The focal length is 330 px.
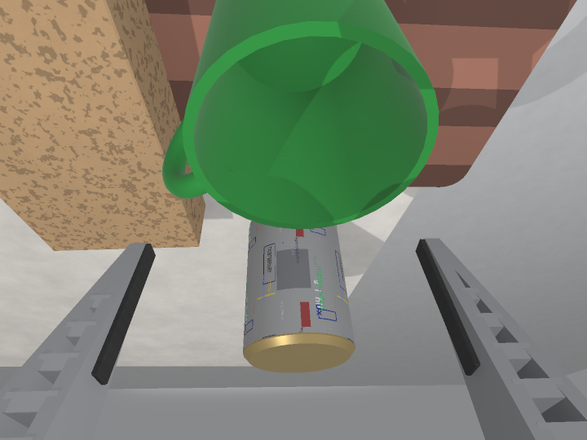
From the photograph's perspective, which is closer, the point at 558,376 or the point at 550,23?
the point at 558,376

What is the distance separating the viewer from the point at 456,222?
159.3 centimetres

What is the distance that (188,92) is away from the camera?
0.182 m

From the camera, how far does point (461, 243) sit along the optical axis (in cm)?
173.7

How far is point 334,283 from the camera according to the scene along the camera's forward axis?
0.220 m

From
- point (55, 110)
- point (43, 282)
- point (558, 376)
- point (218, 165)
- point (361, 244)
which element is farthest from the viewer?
point (43, 282)

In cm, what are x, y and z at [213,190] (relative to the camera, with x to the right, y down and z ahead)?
(-2.6, -1.0, 10.7)

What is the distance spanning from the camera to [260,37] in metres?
0.071

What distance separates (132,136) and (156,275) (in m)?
0.216

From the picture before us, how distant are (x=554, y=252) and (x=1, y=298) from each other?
2336 mm

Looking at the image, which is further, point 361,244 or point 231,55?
point 361,244

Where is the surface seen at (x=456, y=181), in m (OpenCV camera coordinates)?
(0.123, -0.029, 0.248)

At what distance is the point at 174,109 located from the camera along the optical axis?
18.5 cm

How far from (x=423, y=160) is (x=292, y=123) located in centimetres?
8.0

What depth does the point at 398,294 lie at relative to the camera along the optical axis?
220.0 cm

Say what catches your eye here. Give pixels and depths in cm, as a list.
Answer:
- mug (303, 112): 16.8 cm
- box (89, 126): 15.1 cm
- can (296, 301): 20.1 cm

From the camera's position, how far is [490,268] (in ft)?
6.463

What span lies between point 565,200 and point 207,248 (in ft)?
5.845
